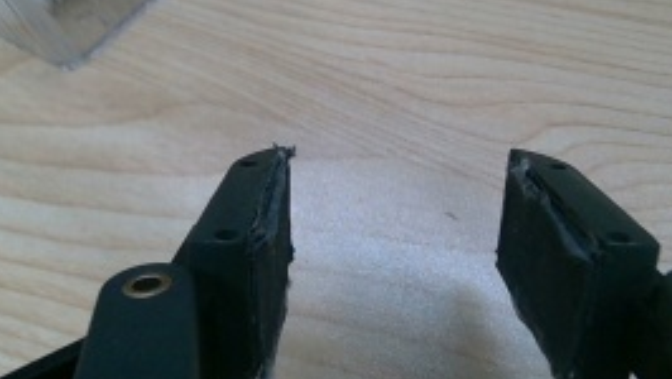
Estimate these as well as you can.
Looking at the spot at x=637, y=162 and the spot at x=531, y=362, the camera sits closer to the spot at x=531, y=362.
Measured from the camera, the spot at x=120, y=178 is 0.14 metres away.
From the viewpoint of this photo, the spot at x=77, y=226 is 0.14 metres away.
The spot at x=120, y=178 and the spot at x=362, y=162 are 0.06 metres apart.
